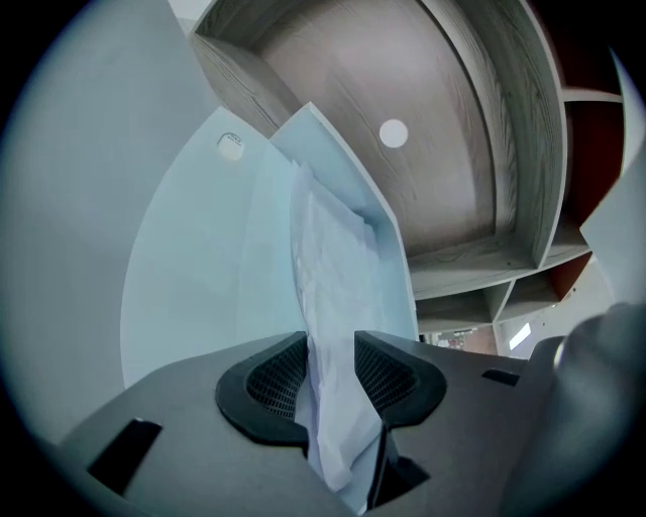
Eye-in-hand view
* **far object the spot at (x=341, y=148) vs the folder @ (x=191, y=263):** spot at (x=341, y=148)
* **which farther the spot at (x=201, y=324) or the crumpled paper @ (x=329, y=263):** crumpled paper @ (x=329, y=263)
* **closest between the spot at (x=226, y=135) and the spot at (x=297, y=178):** spot at (x=226, y=135)
